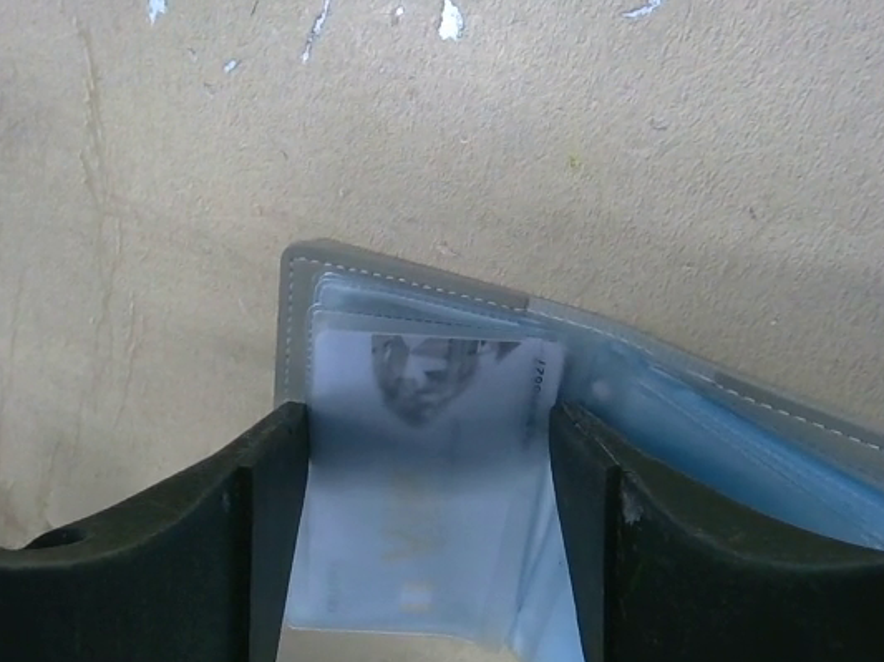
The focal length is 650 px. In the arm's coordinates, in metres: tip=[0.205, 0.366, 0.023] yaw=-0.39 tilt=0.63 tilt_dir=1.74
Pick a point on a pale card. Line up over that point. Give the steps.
Pale card: pixel (425, 505)
Going straight down, the gripper lands at: (430, 416)
Gap right in the picture: about -0.002 m
Gap up in the picture: about -0.025 m
Picture right, in the arm's axes = (cos(yaw), sin(yaw)) = (cos(-0.39), sin(-0.39)) = (0.925, -0.380)
Picture up, in the arm's axes = (-sin(yaw), cos(yaw)) = (0.380, 0.925)
Move = gap right * picture right + gap up * picture up = -0.002 * (0.925, -0.380) + (-0.025) * (0.380, 0.925) = (-0.011, -0.022) m
Goal = tip + move = (0.205, 0.366) + (-0.011, -0.022) = (0.194, 0.344) m
Length of the move = sqrt((-0.011)^2 + (-0.022)^2) = 0.025 m
Already lined up (within 0.02 m)? 0.025 >= 0.02, so no
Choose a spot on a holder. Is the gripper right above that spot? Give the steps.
Holder: pixel (292, 322)
Going straight down, the gripper lands at: (430, 416)
Gap right in the picture: about -0.042 m
Gap up in the picture: about 0.014 m
Picture right, in the arm's axes = (cos(yaw), sin(yaw)) = (cos(-0.39), sin(-0.39)) = (0.925, -0.380)
Picture up, in the arm's axes = (-sin(yaw), cos(yaw)) = (0.380, 0.925)
Move = gap right * picture right + gap up * picture up = -0.042 * (0.925, -0.380) + 0.014 * (0.380, 0.925) = (-0.034, 0.029) m
Goal = tip + move = (0.205, 0.366) + (-0.034, 0.029) = (0.171, 0.395) m
Length of the move = sqrt((-0.034)^2 + 0.029^2) = 0.045 m
Lined up (within 0.02 m)? 0.045 >= 0.02, so no
